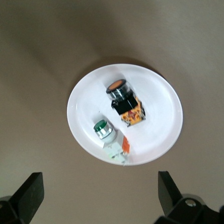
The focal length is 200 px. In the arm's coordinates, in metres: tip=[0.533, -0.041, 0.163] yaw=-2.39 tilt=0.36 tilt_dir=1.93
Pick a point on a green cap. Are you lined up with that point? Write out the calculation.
Green cap: pixel (108, 136)
Spot straight below the gripper: (117, 105)
Gap right in the picture ≈ -0.015 m
Gap up in the picture ≈ -0.059 m
Picture right, in the arm's axes = (cos(yaw), sin(yaw)) = (cos(-2.39), sin(-2.39)) = (-0.731, -0.683)
Picture up, in the arm's axes = (-sin(yaw), cos(yaw)) = (0.683, -0.731)
Move = gap right * picture right + gap up * picture up = -0.015 * (-0.731, -0.683) + (-0.059) * (0.683, -0.731) = (-0.029, 0.053) m
Goal = tip + move = (0.533, -0.041) + (-0.029, 0.053) = (0.504, 0.012) m
Length of the move = sqrt((-0.029)^2 + 0.053^2) = 0.060 m
Lined up (within 0.02 m)? 0.060 >= 0.02, so no
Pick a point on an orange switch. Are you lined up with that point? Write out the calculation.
Orange switch: pixel (124, 102)
Spot straight below the gripper: (117, 105)
Gap right in the picture ≈ 0.008 m
Gap up in the picture ≈ 0.003 m
Picture right, in the arm's axes = (cos(yaw), sin(yaw)) = (cos(-2.39), sin(-2.39)) = (-0.731, -0.683)
Picture up, in the arm's axes = (-sin(yaw), cos(yaw)) = (0.683, -0.731)
Move = gap right * picture right + gap up * picture up = 0.008 * (-0.731, -0.683) + 0.003 * (0.683, -0.731) = (-0.004, -0.008) m
Goal = tip + move = (0.533, -0.041) + (-0.004, -0.008) = (0.529, -0.049) m
Length of the move = sqrt((-0.004)^2 + (-0.008)^2) = 0.009 m
Lined up (within 0.02 m)? 0.009 < 0.02, so yes
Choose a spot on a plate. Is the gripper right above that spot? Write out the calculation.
Plate: pixel (162, 109)
Spot straight below the gripper: (117, 105)
Gap right in the picture ≈ 0.068 m
Gap up in the picture ≈ -0.015 m
Picture right, in the arm's axes = (cos(yaw), sin(yaw)) = (cos(-2.39), sin(-2.39)) = (-0.731, -0.683)
Picture up, in the arm's axes = (-sin(yaw), cos(yaw)) = (0.683, -0.731)
Move = gap right * picture right + gap up * picture up = 0.068 * (-0.731, -0.683) + (-0.015) * (0.683, -0.731) = (-0.060, -0.035) m
Goal = tip + move = (0.533, -0.041) + (-0.060, -0.035) = (0.473, -0.076) m
Length of the move = sqrt((-0.060)^2 + (-0.035)^2) = 0.069 m
Lined up (within 0.02 m)? 0.069 >= 0.02, so no
